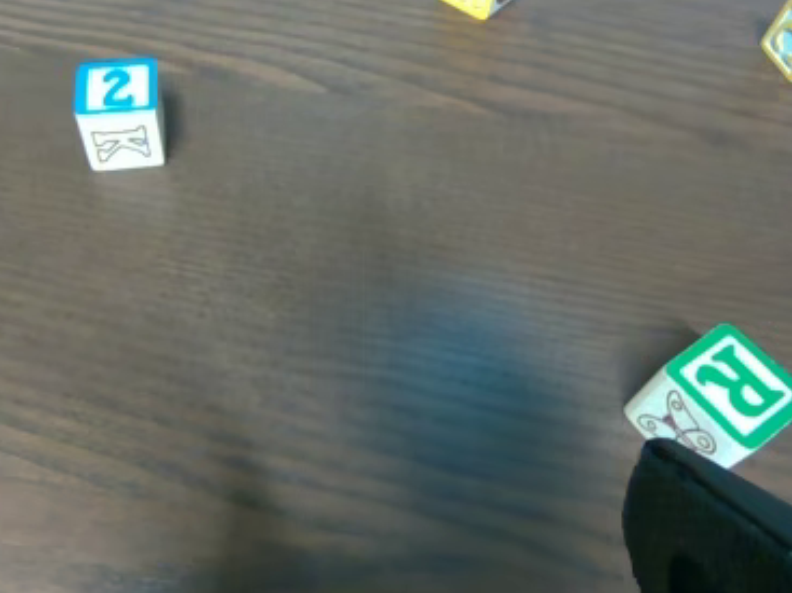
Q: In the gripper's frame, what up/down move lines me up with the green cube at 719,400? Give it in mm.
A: down 54
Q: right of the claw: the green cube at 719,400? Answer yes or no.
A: Yes
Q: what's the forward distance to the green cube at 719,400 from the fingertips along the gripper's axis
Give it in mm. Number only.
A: 80
